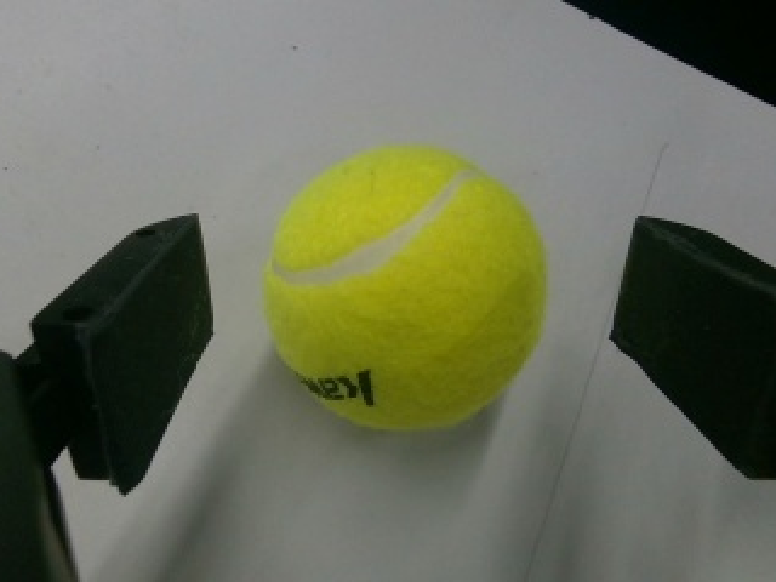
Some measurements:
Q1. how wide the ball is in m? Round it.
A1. roughly 0.06 metres

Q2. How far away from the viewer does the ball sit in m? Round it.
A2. roughly 0.10 metres

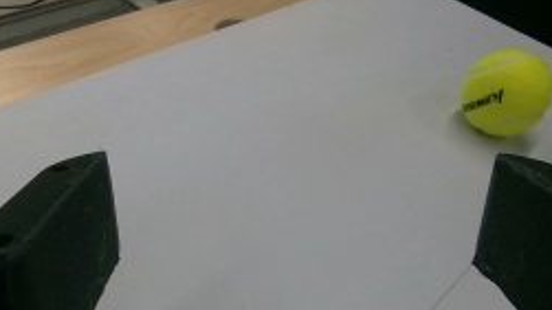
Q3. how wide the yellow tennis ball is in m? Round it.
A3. roughly 0.06 metres

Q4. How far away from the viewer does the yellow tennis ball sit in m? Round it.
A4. roughly 0.35 metres

